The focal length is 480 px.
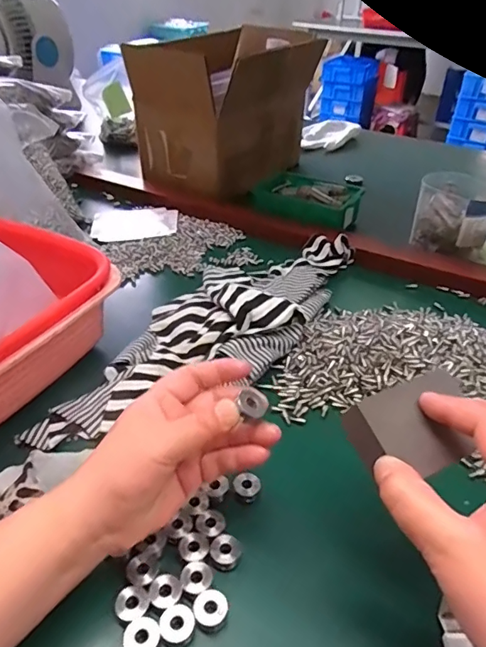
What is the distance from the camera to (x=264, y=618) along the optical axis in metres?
0.325

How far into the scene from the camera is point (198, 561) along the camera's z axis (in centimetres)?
30.8

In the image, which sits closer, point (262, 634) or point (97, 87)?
point (262, 634)

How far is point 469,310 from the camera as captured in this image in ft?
1.892

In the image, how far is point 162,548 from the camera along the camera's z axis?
1.045 feet

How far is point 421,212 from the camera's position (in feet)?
2.190

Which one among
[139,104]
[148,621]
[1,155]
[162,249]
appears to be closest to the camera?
[148,621]

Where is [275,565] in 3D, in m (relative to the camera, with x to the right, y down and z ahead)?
(0.023, 0.172, 0.344)

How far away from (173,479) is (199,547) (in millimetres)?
56

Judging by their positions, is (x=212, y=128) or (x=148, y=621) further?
(x=212, y=128)

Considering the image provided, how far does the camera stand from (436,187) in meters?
0.653

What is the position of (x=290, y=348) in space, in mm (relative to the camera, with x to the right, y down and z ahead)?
(47, 25, 482)

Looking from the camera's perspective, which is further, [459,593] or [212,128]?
[212,128]

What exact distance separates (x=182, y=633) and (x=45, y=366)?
0.239 metres

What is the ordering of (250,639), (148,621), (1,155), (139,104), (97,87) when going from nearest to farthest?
1. (148,621)
2. (250,639)
3. (1,155)
4. (139,104)
5. (97,87)

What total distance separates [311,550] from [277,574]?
2.9 centimetres

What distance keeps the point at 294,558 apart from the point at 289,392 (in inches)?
5.74

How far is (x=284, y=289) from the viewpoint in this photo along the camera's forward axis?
1.776 ft

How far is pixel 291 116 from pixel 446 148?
1.393 ft

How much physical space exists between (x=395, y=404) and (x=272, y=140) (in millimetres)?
670

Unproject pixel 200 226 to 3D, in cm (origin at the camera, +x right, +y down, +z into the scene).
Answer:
(-6.3, -14.3, 71.5)

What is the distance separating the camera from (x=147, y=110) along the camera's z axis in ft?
2.512

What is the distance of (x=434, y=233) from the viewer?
2.136 ft
